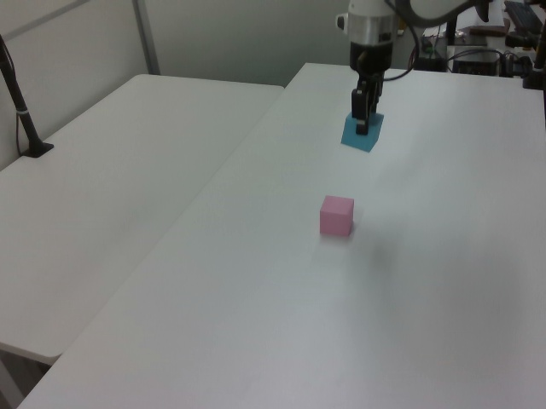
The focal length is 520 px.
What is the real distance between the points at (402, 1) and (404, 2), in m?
0.005
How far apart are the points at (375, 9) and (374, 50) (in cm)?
7.1
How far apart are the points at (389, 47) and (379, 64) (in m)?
0.03
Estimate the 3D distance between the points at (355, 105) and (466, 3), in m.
0.26
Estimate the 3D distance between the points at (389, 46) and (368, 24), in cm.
6.8
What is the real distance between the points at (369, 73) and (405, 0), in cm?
17.8
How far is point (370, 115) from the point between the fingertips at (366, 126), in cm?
3.0
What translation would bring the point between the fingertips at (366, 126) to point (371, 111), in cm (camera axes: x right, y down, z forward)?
1.2, -3.2, 0.7
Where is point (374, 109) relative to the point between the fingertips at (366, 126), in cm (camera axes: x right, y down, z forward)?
1.6, -3.4, 0.3
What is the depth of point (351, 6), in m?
0.89
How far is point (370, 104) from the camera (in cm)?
96.9
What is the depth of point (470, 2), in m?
0.76
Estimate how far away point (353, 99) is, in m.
0.94
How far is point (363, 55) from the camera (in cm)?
91.8
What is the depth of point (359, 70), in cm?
93.6
